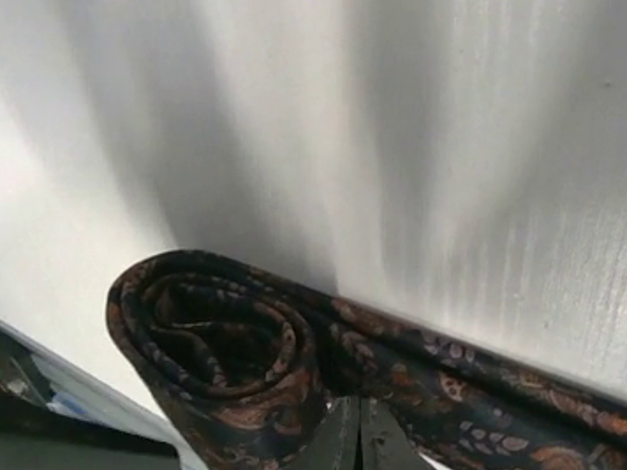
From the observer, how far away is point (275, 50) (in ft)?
0.480

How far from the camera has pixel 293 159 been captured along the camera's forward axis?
0.165m

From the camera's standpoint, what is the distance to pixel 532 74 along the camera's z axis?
4.39 inches

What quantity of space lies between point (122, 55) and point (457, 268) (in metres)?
0.100

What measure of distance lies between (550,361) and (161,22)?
0.385 ft

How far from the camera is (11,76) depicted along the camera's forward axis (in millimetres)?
228

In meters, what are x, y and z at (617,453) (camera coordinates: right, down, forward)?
(0.068, 0.049, 0.146)

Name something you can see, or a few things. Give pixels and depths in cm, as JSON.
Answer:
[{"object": "roll", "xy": [215, 347], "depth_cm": 19.3}]

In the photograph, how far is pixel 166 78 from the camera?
17.7 centimetres

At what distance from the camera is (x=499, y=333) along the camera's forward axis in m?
0.155

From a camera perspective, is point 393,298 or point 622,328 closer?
point 622,328

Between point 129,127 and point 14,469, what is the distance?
0.099 m

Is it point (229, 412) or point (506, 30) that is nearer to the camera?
point (506, 30)

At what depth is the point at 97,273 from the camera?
28.8 cm

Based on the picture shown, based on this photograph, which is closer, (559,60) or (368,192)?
(559,60)

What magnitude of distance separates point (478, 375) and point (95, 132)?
0.134 metres

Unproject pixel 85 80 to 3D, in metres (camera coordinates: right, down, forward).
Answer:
(-0.063, -0.043, 0.201)

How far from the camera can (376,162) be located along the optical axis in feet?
0.485
